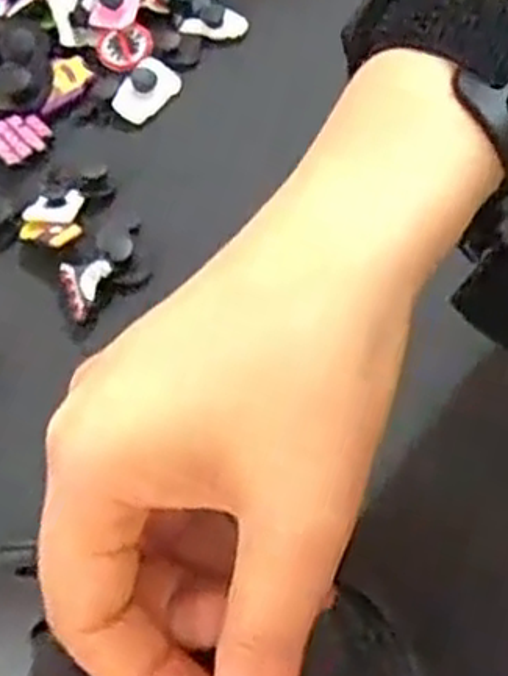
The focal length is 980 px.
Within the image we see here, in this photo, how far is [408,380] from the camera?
35.4 cm

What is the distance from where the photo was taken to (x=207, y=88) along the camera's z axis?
1.389 ft

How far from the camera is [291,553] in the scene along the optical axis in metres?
0.21

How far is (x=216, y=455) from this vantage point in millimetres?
205

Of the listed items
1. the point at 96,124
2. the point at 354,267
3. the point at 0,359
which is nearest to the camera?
the point at 354,267

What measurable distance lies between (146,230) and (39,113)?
0.254 ft

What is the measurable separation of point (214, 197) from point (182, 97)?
55 millimetres

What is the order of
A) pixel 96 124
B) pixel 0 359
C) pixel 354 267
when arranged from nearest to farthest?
pixel 354 267, pixel 0 359, pixel 96 124

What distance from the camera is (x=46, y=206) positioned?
39.2cm

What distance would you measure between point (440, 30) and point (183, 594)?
0.14m

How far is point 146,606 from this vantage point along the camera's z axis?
24.2 centimetres

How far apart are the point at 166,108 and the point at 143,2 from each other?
0.06 meters

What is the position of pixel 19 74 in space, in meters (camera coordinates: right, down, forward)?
(-0.103, -0.115, 0.423)

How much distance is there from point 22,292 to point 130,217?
0.05m

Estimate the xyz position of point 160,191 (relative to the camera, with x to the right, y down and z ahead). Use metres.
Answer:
(-0.039, -0.061, 0.404)

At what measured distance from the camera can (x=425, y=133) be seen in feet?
0.68

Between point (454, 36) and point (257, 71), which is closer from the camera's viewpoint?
point (454, 36)

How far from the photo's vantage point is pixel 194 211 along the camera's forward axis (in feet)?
1.30

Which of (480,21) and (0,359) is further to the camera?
(0,359)

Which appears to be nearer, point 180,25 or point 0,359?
point 0,359

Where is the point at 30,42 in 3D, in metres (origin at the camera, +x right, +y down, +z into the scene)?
(-0.099, -0.130, 0.425)

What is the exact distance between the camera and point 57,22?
1.405ft

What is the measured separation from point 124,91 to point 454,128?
23.7 centimetres
